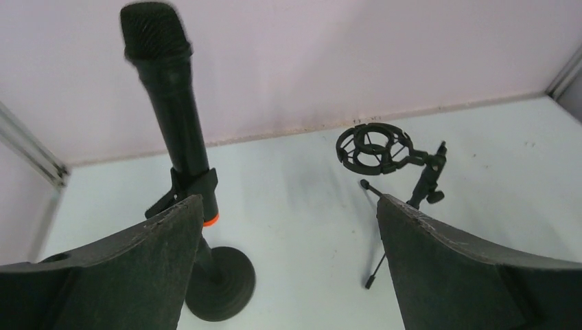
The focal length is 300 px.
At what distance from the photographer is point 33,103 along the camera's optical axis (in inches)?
19.91

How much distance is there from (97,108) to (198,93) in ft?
0.60

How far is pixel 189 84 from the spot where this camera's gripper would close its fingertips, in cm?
14.9

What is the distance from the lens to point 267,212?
53.2 centimetres

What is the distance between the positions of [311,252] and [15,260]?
20.08 inches

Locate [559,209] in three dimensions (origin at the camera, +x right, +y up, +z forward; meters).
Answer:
(0.475, -0.078, 0.521)

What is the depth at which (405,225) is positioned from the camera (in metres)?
0.11

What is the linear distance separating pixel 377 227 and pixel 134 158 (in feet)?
1.67

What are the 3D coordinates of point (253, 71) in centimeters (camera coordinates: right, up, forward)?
(-7.3, 17.3, 54.5)

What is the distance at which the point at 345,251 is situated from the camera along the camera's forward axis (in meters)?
0.48

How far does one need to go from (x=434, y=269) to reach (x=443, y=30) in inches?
23.62

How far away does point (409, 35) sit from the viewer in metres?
0.55

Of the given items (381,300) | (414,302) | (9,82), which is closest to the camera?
(414,302)

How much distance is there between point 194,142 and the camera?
0.28 metres

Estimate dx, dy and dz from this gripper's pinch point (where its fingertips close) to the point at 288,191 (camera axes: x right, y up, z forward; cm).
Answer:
(-0.7, -3.0, 41.0)

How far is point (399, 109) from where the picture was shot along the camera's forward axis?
695 millimetres

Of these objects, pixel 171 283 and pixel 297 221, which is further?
pixel 297 221

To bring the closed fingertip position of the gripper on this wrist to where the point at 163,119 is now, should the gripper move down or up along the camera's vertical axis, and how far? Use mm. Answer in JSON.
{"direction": "up", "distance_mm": 58}

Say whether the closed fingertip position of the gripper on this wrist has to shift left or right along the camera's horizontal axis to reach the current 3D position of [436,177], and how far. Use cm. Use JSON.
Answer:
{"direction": "right", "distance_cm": 17.8}

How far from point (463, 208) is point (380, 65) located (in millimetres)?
313

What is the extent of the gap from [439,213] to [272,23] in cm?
43.6

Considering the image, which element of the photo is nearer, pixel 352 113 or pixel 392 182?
pixel 392 182

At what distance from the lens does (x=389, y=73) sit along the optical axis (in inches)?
23.99

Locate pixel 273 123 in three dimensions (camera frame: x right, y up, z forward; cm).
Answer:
(-4.3, 9.2, 65.1)

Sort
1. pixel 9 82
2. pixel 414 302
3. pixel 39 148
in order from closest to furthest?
pixel 414 302
pixel 9 82
pixel 39 148

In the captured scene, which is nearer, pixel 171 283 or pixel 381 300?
pixel 171 283

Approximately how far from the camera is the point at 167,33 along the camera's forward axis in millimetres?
207
